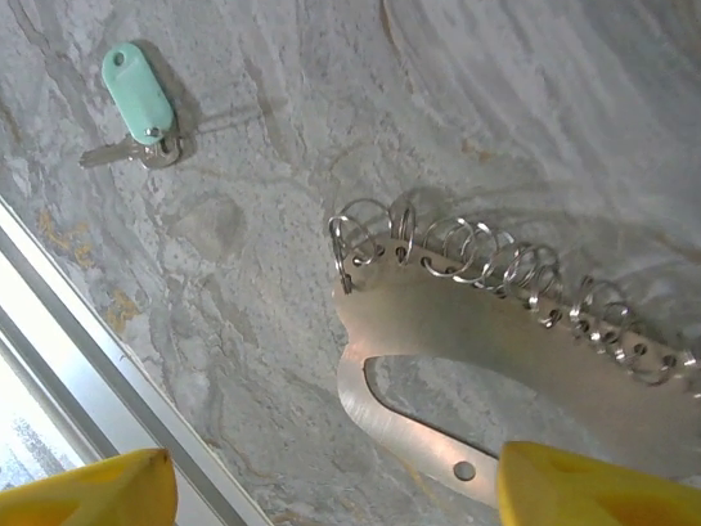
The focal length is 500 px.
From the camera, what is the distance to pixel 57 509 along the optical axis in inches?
2.73

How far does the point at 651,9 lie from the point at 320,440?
0.199 m

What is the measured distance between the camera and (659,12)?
0.174 m

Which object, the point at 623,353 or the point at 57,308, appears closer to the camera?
the point at 623,353

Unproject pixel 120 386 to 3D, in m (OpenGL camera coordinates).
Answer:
(-0.110, -0.059, -0.232)

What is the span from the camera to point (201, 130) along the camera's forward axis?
21.4cm

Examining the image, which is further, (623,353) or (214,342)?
(214,342)

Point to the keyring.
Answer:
(522, 318)

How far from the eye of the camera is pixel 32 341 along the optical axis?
24.2 centimetres

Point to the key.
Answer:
[139, 91]

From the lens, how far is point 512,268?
188 mm

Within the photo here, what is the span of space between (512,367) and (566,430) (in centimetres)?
3.0

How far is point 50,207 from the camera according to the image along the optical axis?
0.767ft

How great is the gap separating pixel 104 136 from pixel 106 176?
0.059ft

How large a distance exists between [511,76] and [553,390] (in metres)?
0.116

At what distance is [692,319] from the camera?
176 millimetres

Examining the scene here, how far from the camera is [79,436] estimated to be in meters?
0.238

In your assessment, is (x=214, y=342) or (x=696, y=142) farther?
(x=214, y=342)

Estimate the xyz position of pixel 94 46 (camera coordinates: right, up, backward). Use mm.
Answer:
(-116, 98, -224)
